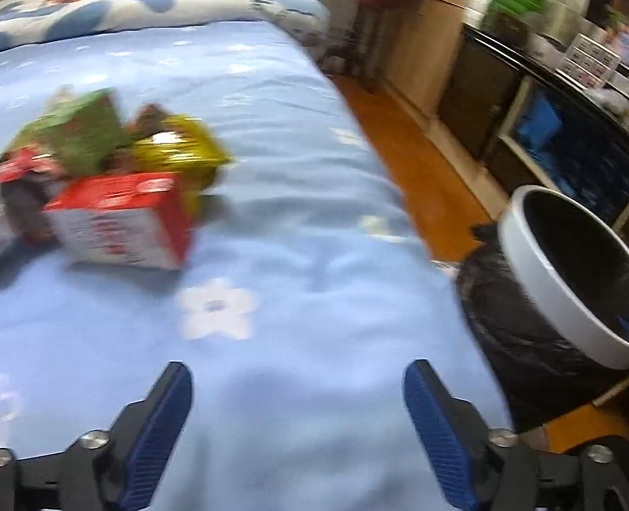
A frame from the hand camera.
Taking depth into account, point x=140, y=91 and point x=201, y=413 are 47.8 centimeters apart.
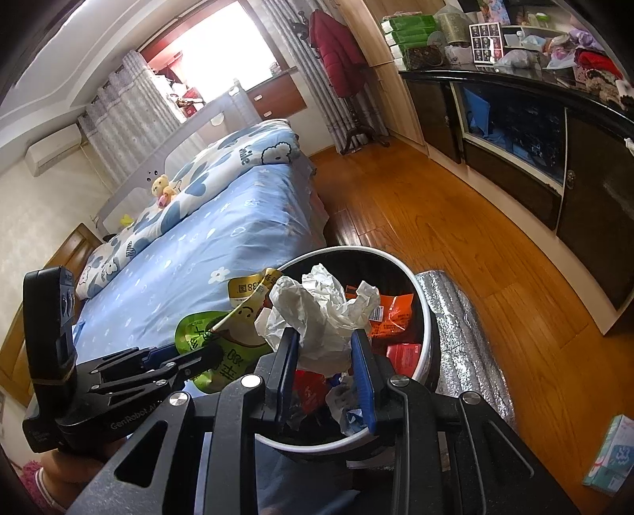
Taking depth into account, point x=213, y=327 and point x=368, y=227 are 110.7 centimeters apart.
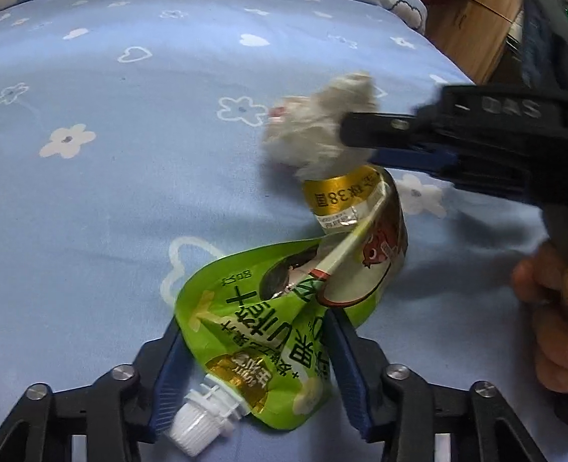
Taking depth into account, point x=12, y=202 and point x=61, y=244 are 4.7 centimeters apart.
